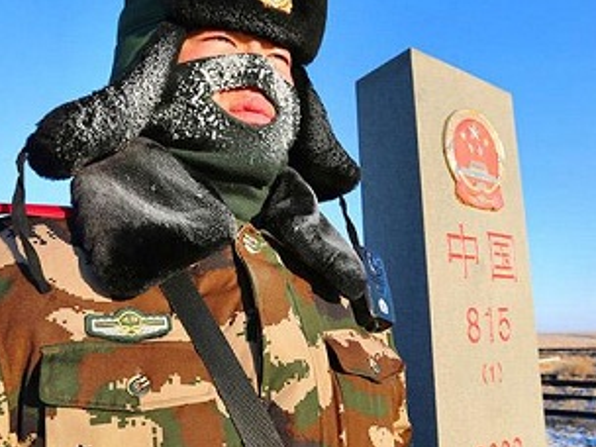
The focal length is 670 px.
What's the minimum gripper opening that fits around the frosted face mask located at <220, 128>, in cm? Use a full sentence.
The frosted face mask located at <220, 128> has a width of 16cm.
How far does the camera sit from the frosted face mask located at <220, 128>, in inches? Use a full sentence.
The camera is separated from the frosted face mask located at <220, 128> by 31in.
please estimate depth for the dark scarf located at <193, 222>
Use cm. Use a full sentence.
The camera is separated from the dark scarf located at <193, 222> by 71cm.
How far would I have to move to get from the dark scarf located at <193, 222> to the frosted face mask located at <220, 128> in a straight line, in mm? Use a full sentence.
The straight-line distance between the dark scarf located at <193, 222> and the frosted face mask located at <220, 128> is 143mm.
